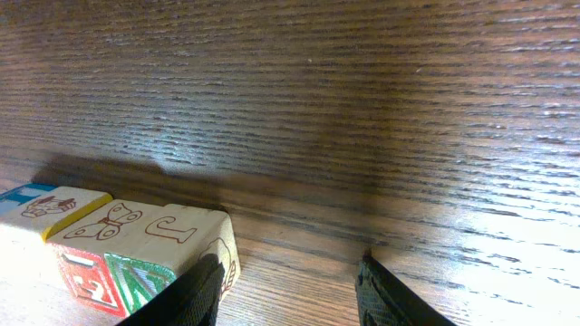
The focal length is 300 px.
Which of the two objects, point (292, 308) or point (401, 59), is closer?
point (401, 59)

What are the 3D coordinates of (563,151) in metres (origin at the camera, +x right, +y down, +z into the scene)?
(0.063, -0.002, 0.066)

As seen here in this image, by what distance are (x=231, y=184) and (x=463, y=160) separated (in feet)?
0.233

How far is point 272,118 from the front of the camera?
0.088 m

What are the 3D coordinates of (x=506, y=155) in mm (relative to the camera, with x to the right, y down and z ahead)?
(52, -2, 69)

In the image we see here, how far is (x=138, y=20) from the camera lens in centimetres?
9.2

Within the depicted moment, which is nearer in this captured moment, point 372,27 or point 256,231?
point 372,27

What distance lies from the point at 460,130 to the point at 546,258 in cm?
4.1

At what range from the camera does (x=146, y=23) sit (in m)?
0.091

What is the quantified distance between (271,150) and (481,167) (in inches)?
2.25

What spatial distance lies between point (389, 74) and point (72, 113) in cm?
12.3

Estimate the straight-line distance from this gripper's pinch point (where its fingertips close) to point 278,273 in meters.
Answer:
0.019

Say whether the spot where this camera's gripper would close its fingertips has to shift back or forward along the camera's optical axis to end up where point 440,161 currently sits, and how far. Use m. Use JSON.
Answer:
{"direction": "back", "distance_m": 0.019}

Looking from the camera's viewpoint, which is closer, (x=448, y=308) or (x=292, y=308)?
(x=448, y=308)

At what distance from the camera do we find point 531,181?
70 mm

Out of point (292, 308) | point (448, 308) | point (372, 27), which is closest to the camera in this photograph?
point (372, 27)

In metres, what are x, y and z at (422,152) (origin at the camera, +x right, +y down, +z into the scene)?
(0.035, -0.002, 0.077)

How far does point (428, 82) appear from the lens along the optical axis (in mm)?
70

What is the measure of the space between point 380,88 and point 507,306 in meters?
0.073

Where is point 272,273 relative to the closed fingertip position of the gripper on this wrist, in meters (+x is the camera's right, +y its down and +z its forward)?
(-0.006, 0.008, 0.018)

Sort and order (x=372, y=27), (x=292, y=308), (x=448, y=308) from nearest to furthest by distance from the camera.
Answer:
1. (x=372, y=27)
2. (x=448, y=308)
3. (x=292, y=308)

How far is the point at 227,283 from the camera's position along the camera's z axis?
0.111 meters

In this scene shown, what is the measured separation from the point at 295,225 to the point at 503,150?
62mm

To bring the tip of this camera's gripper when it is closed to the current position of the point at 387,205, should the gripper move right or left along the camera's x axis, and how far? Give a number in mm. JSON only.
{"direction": "right", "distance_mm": 29}

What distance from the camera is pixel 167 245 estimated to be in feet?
0.303

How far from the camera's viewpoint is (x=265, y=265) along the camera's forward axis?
11.3 cm

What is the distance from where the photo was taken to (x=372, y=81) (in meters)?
0.074
